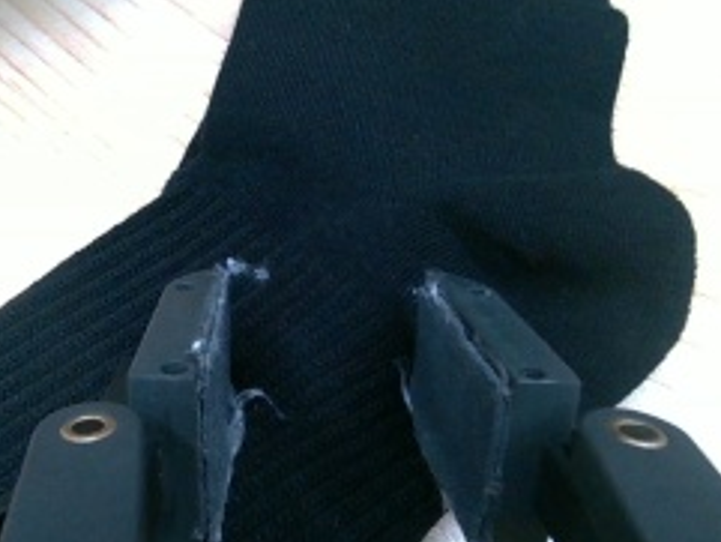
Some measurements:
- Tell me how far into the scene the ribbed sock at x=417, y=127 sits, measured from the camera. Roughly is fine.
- roughly 13 cm
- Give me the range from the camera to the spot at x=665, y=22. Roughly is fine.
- roughly 18 cm
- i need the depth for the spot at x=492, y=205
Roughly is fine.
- roughly 12 cm
